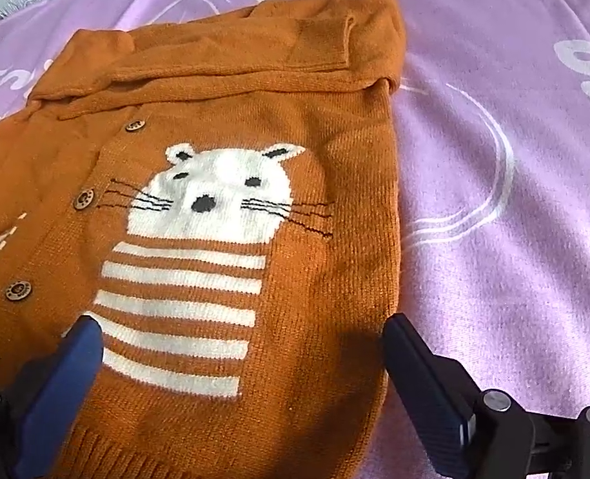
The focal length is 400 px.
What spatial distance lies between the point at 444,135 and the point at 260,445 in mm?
170

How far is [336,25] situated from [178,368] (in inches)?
9.55

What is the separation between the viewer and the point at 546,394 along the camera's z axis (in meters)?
0.10

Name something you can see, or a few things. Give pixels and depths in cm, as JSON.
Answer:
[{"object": "white cat motif", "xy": [222, 185], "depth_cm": 17.0}]

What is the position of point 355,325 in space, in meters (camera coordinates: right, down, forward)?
(0.020, 0.029, 0.130)

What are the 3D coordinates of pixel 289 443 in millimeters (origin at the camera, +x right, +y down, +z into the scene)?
(0, 60, 106)

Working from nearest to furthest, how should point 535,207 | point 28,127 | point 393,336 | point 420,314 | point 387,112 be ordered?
point 393,336, point 420,314, point 535,207, point 387,112, point 28,127

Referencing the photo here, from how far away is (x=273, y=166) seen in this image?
17.8cm

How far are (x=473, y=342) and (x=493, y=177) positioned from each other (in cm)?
8.5

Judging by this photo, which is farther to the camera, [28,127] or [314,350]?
[28,127]

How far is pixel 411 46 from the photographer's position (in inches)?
10.04

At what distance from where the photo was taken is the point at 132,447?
0.10 metres

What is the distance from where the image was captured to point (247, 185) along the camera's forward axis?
0.17 m

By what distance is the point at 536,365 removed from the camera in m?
0.11

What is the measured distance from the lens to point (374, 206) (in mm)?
157

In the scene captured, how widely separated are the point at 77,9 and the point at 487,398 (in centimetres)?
59.7

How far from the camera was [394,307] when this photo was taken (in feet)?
0.44

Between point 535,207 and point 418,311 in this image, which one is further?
point 535,207
